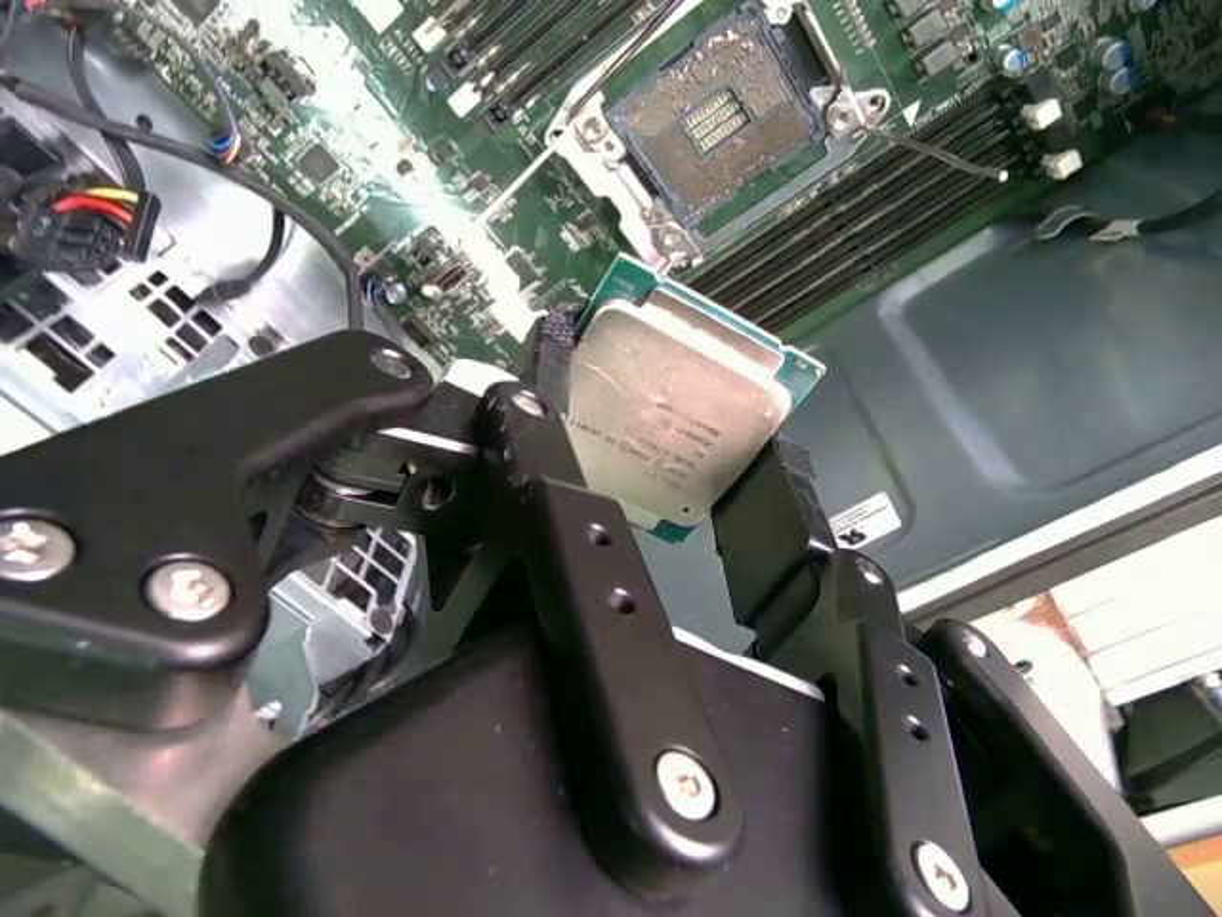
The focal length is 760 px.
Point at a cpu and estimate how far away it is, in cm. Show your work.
Position in the image: (678, 409)
Edges: (574, 319), (748, 463)
Size in the image = √((748 − 574)² + (463 − 319)²) = 226 px
Actual size ≈ 4.5 cm
Depth = focal length × actual size / size in the image = 760 × 4.5 / 226 = 15.1 cm
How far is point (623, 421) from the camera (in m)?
0.15
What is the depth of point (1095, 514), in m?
0.17
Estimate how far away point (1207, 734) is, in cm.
44.5
